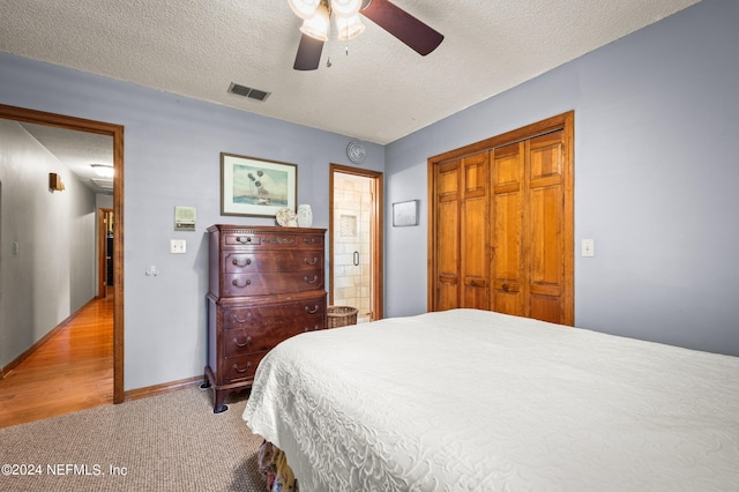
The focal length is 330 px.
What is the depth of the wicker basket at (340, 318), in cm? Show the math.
Edges: (326, 317), (357, 317)
True size ≈ 34.1 cm
Apparent size = 357 − 326 = 31 px
Distance from the camera = focal length × true size ÷ apparent size = 330 × 34.1 ÷ 31 = 363.0 cm
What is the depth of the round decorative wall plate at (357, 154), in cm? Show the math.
Edges: (356, 140), (356, 164)
True size ≈ 28.7 cm
Apparent size = 164 − 140 = 24 px
Distance from the camera = focal length × true size ÷ apparent size = 330 × 28.7 ÷ 24 = 394.6 cm
